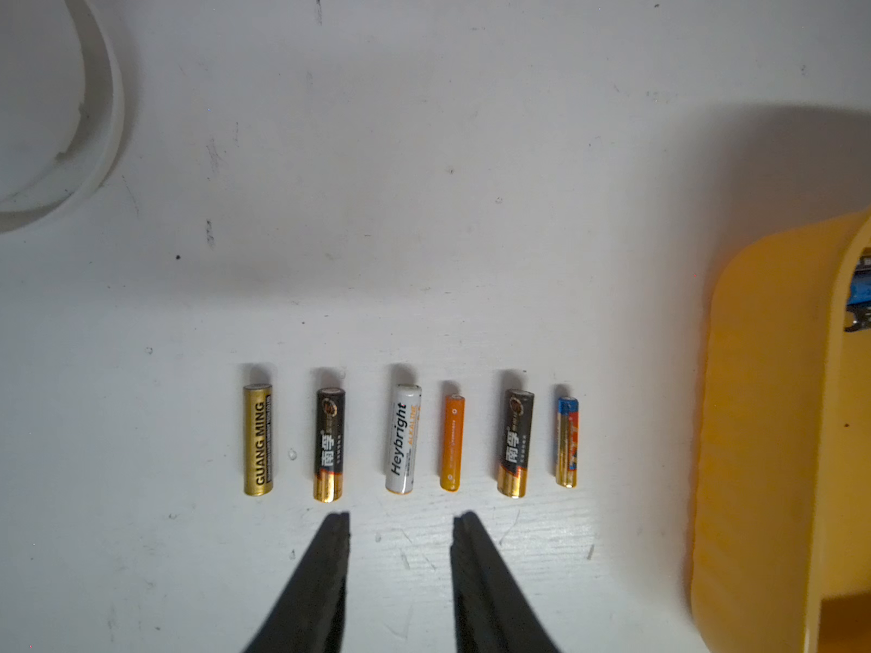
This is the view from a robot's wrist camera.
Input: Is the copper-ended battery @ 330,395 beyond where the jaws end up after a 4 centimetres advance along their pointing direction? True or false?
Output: True.
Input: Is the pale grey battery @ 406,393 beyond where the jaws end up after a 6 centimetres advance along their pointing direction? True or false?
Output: True.
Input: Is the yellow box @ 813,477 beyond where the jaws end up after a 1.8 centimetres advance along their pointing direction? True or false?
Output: True.
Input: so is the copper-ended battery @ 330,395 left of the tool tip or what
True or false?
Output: True.
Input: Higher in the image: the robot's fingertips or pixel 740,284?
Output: In the image, pixel 740,284 appears higher than the robot's fingertips.
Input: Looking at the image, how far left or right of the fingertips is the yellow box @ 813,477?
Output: Roughly 5.8 inches right.
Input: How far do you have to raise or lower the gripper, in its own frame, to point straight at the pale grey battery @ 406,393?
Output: Go 0.8 inches down.
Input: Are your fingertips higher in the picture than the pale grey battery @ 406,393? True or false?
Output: False.
